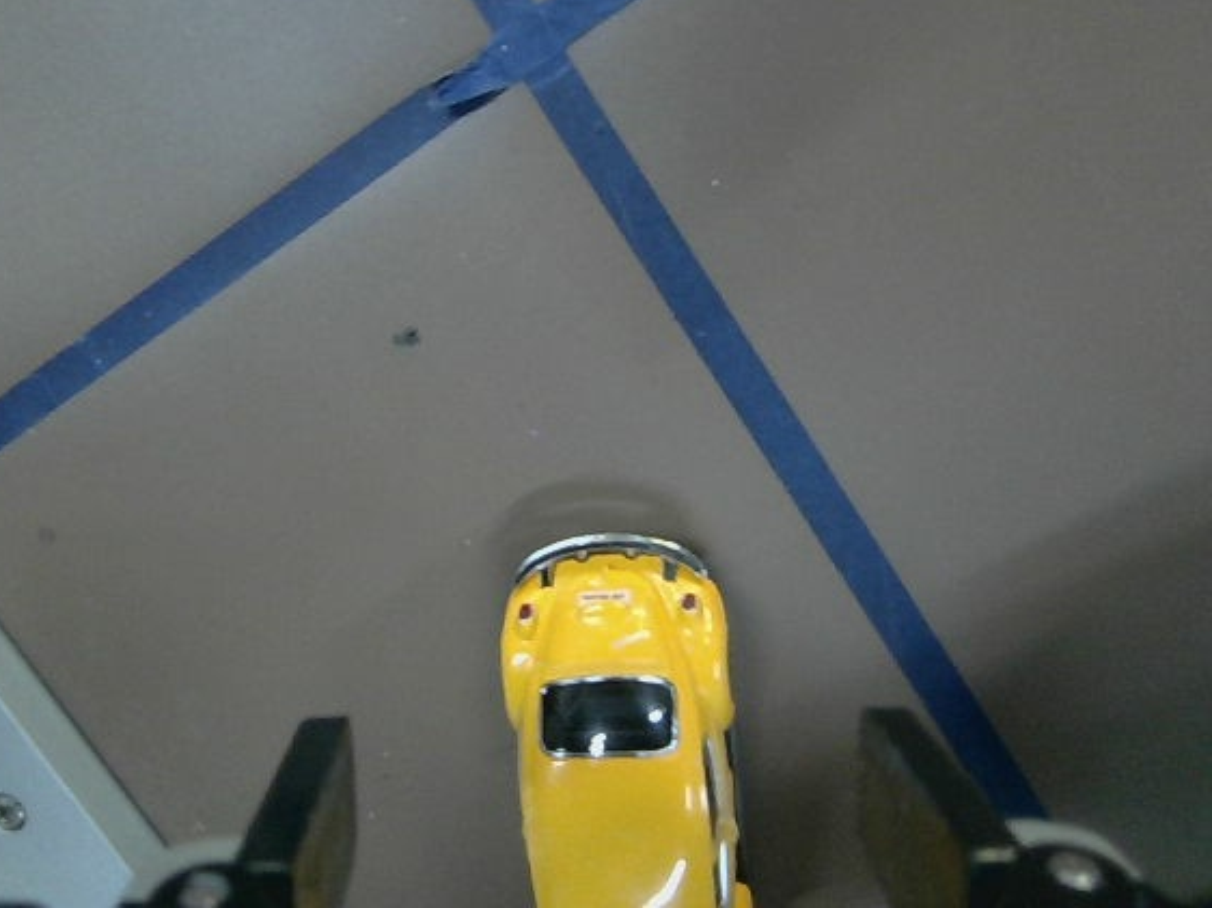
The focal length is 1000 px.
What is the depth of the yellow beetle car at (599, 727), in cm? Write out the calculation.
Real size ≈ 4.3 cm
Endpoints: (518, 735), (731, 715)
Size in the image = sqrt((731 - 518)^2 + (735 - 715)^2) = 214 px
Depth = focal length * real size / size in the image = 1000 * 4.3 / 214 = 20.1 cm
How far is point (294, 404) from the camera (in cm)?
22.6
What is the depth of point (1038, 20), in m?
0.184
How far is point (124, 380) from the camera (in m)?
0.232
